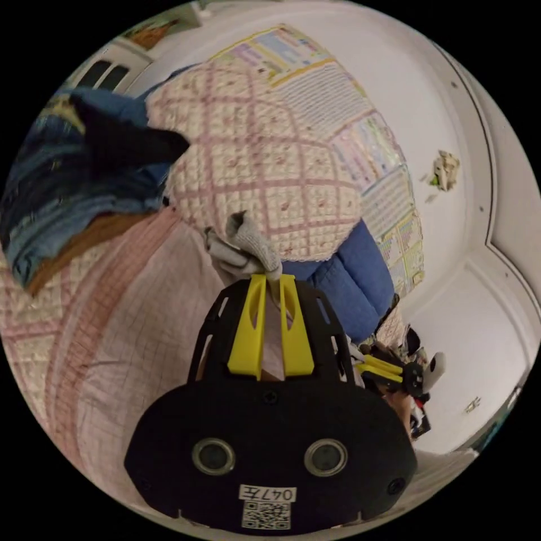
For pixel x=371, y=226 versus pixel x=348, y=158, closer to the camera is pixel x=348, y=158.
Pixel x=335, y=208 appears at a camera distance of 81.5 centimetres.
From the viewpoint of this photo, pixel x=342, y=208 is 83.4 centimetres away.
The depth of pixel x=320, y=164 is 68.3 centimetres.
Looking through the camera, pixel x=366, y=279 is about 124.3 centimetres away.
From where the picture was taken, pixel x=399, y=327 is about 210.1 centimetres away.
